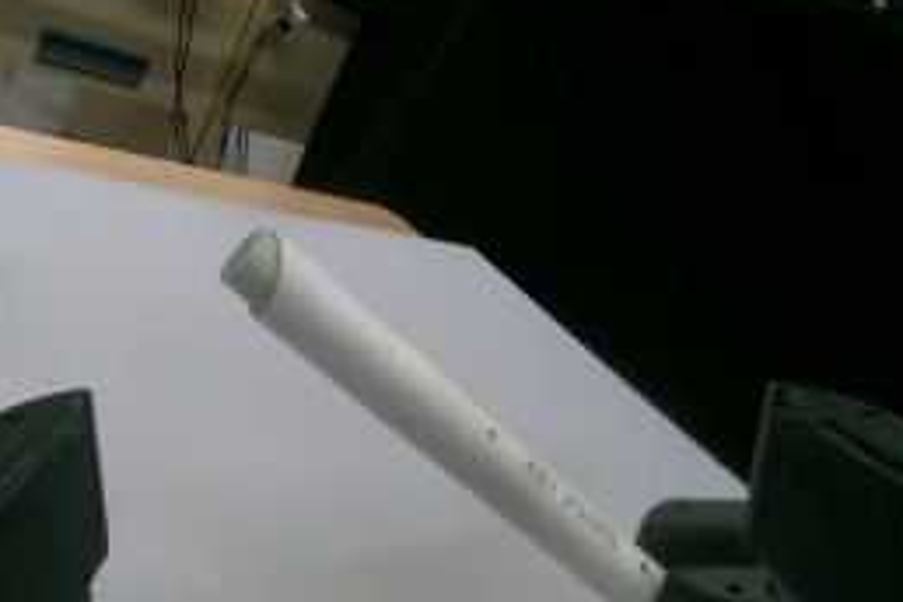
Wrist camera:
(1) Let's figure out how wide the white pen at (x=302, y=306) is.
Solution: 1 cm
